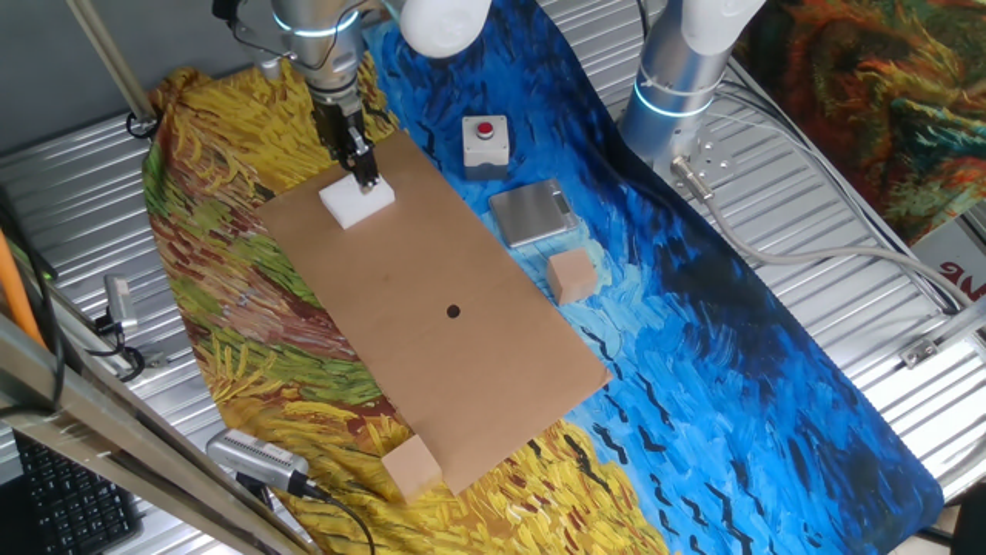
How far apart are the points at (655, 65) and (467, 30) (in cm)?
36.8
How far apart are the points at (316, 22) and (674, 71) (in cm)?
50.2
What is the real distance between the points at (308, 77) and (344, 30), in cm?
8.3
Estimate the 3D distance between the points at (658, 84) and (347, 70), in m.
0.456
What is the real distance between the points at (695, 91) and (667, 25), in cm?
11.5
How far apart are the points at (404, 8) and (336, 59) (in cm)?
15.4
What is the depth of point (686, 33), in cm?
94.7
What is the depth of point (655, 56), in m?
1.021
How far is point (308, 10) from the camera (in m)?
0.798
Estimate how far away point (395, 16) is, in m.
0.773
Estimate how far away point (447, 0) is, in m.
0.736
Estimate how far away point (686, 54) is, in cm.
98.0
